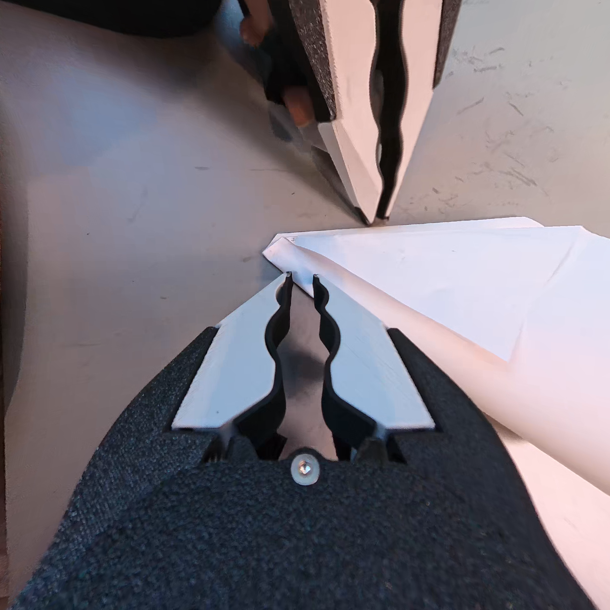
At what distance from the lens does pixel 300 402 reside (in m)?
0.146

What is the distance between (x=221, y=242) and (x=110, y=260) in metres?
0.062

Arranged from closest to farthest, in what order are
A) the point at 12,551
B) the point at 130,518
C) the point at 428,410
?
the point at 130,518, the point at 428,410, the point at 12,551

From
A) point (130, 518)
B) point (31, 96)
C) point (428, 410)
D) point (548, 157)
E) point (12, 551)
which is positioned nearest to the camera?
point (130, 518)

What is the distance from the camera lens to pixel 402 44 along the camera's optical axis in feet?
0.368

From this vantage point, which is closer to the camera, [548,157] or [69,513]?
[69,513]

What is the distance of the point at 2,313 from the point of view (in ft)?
0.439

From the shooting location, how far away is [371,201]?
15.1 cm

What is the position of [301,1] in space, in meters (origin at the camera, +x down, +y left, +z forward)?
(-0.107, 0.001, 0.090)

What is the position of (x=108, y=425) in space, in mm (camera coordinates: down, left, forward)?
(63, 102, 132)

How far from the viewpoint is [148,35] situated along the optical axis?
0.549 feet

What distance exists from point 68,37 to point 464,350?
318 mm

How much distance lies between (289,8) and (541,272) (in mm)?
207

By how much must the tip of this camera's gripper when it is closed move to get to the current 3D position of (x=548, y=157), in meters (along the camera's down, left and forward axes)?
(-0.098, -0.186, 0.043)

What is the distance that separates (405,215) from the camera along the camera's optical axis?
17.3cm

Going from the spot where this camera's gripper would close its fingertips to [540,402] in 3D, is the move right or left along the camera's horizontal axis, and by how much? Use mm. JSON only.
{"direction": "right", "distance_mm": 148}

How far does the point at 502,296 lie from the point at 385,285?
81 mm

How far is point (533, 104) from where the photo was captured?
20.1cm

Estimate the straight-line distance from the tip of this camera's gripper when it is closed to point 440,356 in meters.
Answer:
0.097

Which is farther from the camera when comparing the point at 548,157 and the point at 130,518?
the point at 548,157

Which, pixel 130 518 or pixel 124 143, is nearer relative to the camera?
pixel 130 518

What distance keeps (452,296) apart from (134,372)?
0.194 meters

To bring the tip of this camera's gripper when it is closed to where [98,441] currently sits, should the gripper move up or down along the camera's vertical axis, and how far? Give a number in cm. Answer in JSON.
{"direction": "down", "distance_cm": 8.4}

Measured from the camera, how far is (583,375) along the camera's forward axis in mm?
163

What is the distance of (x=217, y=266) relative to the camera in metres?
0.152

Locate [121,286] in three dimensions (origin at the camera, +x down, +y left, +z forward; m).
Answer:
(-0.011, 0.103, 0.144)

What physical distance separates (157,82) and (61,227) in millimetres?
110
